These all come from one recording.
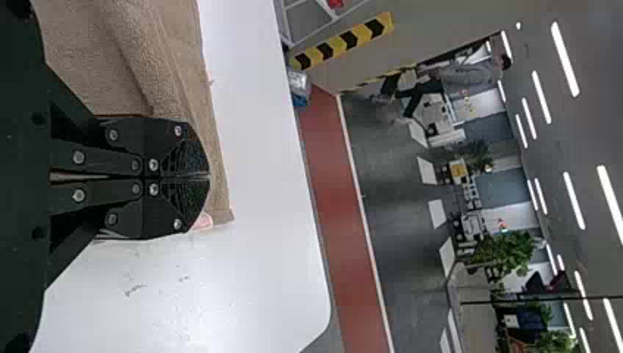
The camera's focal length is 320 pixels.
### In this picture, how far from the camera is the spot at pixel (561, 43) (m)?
5.08

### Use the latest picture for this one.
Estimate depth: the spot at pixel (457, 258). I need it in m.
7.82

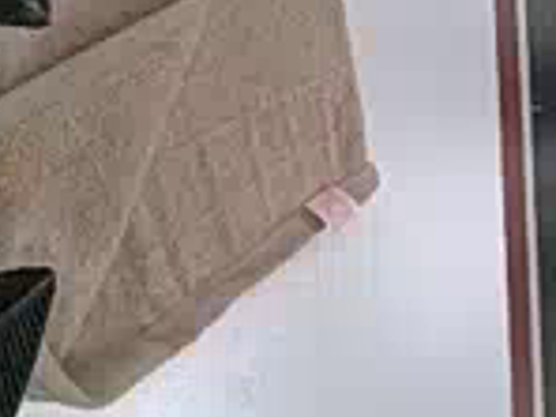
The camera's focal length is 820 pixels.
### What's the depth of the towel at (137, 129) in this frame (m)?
0.29

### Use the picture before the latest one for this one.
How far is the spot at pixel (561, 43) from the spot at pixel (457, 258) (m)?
5.00

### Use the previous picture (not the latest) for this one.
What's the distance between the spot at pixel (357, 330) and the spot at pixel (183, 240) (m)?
2.45

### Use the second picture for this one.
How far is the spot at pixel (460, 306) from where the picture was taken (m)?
0.56

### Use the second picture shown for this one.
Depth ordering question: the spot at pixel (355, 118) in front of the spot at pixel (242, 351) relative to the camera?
no

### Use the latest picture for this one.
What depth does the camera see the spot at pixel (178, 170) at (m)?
0.34

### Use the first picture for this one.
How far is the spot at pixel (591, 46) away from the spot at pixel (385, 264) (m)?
3.94

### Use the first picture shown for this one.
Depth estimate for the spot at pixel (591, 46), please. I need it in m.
4.13

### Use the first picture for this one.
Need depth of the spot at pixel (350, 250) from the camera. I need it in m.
2.68

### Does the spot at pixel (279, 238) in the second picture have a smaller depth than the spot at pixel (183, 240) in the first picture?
no

